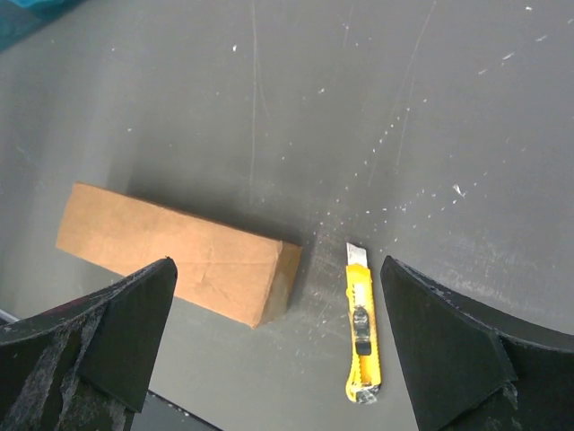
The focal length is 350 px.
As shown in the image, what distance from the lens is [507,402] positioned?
6.8 centimetres

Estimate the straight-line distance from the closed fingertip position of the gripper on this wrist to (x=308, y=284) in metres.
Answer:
0.211

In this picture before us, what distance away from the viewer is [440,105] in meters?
0.320

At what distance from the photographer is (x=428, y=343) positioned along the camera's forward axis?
0.339 ft

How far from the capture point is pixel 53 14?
0.466 metres

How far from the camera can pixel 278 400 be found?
360mm

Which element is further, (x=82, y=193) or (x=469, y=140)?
(x=82, y=193)

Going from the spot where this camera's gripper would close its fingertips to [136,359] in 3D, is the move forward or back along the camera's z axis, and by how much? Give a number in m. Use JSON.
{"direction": "back", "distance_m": 0.039}

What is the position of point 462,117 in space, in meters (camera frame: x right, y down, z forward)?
(0.158, -0.091, 0.314)

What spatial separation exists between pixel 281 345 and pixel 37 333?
0.312 metres

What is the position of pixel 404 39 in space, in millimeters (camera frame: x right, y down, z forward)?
(111, -169, 331)

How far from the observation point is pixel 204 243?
30.6cm

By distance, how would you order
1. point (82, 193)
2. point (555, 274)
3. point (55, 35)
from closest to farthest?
point (555, 274) → point (82, 193) → point (55, 35)

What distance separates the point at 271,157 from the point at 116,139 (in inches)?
8.13

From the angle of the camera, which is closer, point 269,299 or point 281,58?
point 269,299

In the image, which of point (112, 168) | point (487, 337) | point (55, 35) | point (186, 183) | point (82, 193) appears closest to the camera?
point (487, 337)

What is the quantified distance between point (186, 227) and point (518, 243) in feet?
0.946

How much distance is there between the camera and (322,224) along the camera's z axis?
350 mm

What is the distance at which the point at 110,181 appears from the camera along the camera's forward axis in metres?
0.432

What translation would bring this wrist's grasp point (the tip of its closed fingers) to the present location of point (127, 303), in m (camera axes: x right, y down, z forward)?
(-0.044, 0.005, -0.045)

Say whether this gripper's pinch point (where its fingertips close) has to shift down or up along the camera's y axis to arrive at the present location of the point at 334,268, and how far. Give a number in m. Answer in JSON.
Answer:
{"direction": "down", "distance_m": 0.029}

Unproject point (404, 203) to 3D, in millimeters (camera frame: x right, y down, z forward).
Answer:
(109, -14, 328)

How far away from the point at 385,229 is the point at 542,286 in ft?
0.450

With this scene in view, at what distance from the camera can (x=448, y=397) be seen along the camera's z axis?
0.299 feet

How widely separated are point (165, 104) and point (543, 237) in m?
0.405

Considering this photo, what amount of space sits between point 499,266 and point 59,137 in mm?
530

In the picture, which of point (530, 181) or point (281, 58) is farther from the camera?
point (281, 58)
